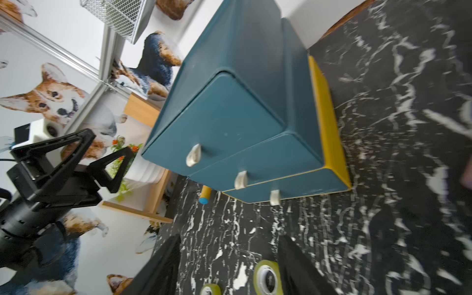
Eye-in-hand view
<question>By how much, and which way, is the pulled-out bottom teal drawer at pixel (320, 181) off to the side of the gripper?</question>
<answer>11.4 cm right</answer>
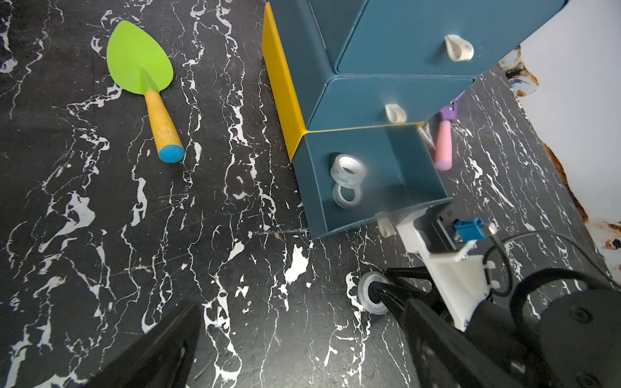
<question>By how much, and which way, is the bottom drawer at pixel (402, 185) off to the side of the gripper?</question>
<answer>15.8 cm right</answer>
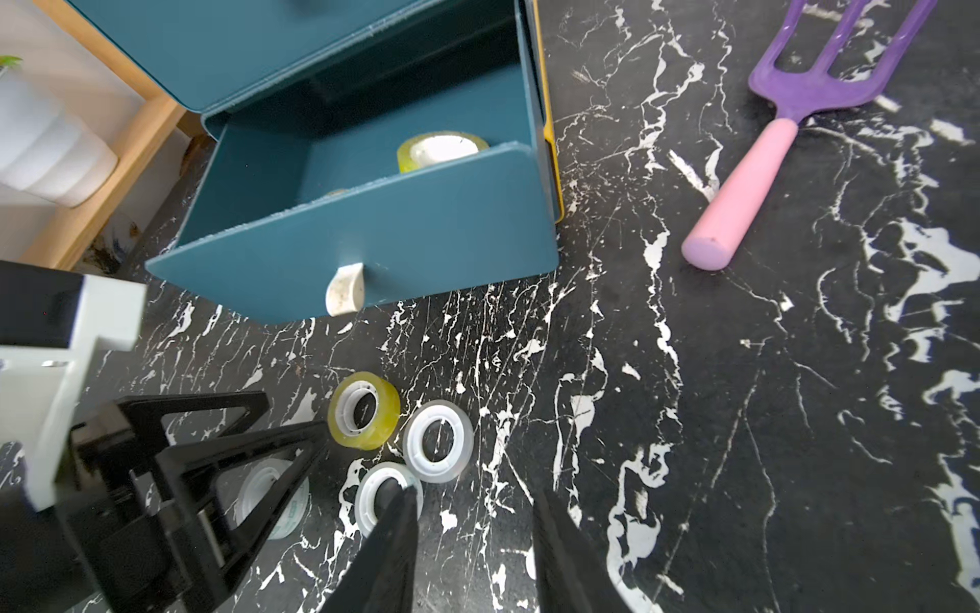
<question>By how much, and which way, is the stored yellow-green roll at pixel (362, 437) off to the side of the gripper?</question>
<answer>7.7 cm left</answer>
